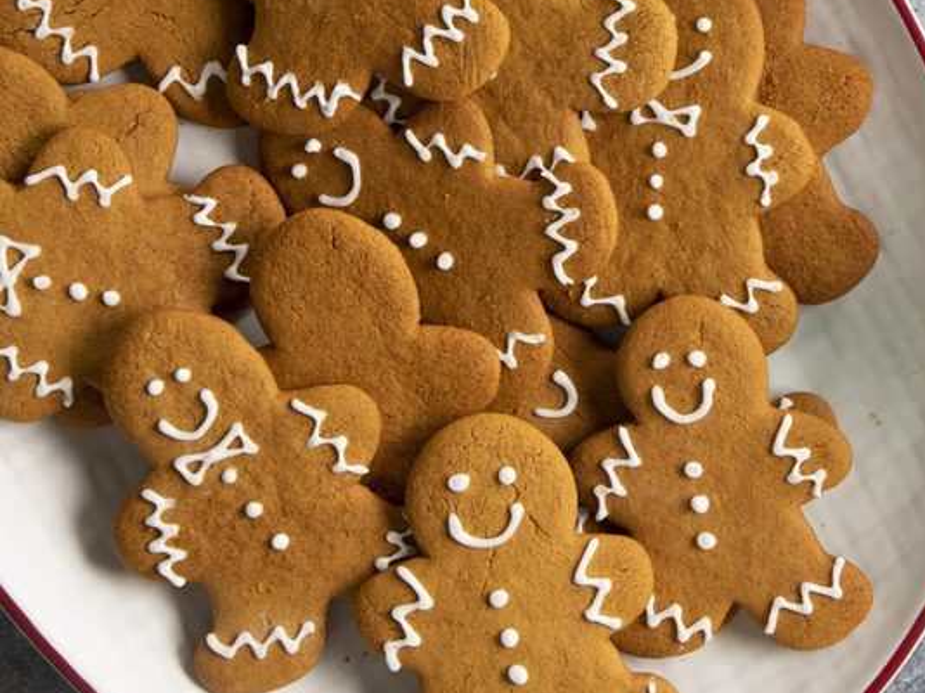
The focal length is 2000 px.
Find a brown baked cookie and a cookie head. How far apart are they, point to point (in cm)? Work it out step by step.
Brown baked cookie: pixel (510, 626), depth: about 54.7 cm
Cookie head: pixel (487, 489), depth: about 54.4 cm
Gap across the image: about 3.8 cm
Depth gap = 54.7 - 54.4 = 0.3 cm
Straight-line distance = sqrt(gap across the image^2 + depth gap^2) = sqrt(3.8^2 + 0.3^2) = 3.8 cm
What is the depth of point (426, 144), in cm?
54.9
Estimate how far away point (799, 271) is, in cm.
56.5
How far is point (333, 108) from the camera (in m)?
0.545
